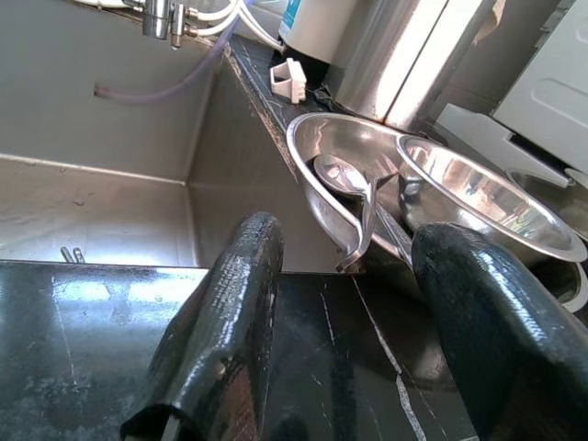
Operator: What distance separates the ladle at 354,188 from the camera?
A: 161 millimeters B: 230 millimeters
Robot: B
Operator: Who is nearer to the camera, the spot at pixel 33,381 or the wide steel basin at 322,148?
A: the spot at pixel 33,381 B: the wide steel basin at 322,148
Robot: A
Operator: Tell me how far into the scene the spot at pixel 531,228 sits, measured from the camera.
A: 424 millimeters B: 235 millimeters
Robot: B
Operator: From where this photo was taken, how far away is the smaller steel bowl at 478,197?
A: 256 millimeters B: 429 millimeters
Robot: A
Operator: Which is farther away in this picture, the spot at pixel 102,38 or the spot at pixel 43,265?
A: the spot at pixel 43,265 B: the spot at pixel 102,38
Robot: B
Operator: Find the depth of the spot at pixel 133,268.
A: 134 millimeters B: 270 millimeters
Robot: A
Operator: Give me the range from the camera to the spot at pixel 339,327.
A: 152 millimeters B: 243 millimeters
Robot: A
